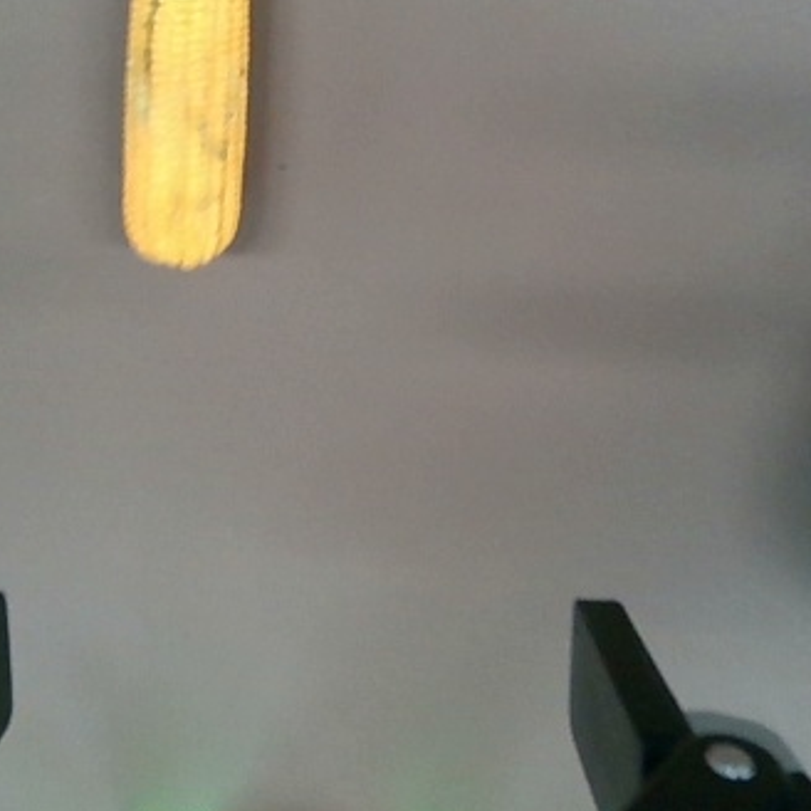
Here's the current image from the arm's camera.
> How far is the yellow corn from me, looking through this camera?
37.2 centimeters
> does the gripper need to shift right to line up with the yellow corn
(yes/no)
No
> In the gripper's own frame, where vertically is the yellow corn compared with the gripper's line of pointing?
12.3 centimeters up
